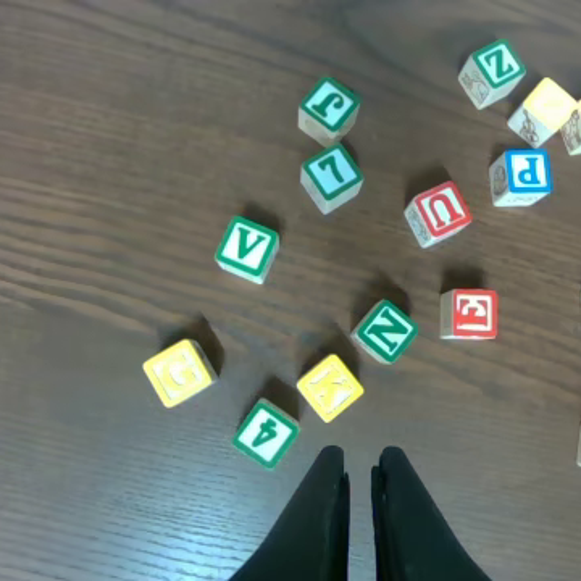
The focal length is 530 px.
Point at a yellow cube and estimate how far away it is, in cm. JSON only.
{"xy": [179, 370], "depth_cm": 30.5}
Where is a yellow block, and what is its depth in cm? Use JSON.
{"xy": [330, 388], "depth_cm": 31.5}
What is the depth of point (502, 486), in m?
0.35
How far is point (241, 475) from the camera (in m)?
0.33
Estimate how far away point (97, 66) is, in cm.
35.5
